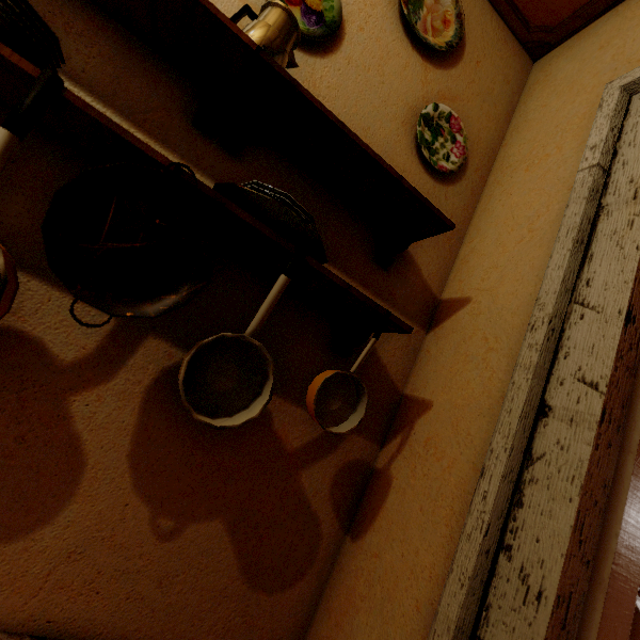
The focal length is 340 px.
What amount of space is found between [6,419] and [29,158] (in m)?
0.67

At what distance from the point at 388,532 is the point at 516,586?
0.41 metres

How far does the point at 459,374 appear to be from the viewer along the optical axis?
121 centimetres

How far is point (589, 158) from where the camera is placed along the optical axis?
1165 mm

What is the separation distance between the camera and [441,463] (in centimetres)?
109

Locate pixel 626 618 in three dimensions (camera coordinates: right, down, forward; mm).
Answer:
(685, 666, 787)

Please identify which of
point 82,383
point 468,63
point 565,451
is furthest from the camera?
point 468,63

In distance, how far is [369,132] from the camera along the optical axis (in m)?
1.35

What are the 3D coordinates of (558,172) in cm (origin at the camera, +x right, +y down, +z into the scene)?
(90, -56, 131)

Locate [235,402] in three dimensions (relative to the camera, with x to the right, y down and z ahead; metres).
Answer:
(-0.23, 0.22, 0.92)

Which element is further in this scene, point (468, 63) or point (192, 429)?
point (468, 63)

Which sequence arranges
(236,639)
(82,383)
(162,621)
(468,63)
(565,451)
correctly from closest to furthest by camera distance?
(565,451) < (82,383) < (162,621) < (236,639) < (468,63)

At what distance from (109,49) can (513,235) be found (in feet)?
4.82

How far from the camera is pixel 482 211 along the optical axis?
1.56m

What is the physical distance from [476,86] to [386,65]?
53 centimetres

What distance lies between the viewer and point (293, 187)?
1.20m

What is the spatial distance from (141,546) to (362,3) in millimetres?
2050

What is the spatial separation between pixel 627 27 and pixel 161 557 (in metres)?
2.57

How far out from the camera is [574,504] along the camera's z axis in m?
0.78

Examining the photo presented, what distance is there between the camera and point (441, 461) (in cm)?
110

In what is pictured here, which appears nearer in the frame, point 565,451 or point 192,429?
point 565,451

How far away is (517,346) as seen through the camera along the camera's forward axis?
42.6 inches

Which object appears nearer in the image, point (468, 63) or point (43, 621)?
point (43, 621)
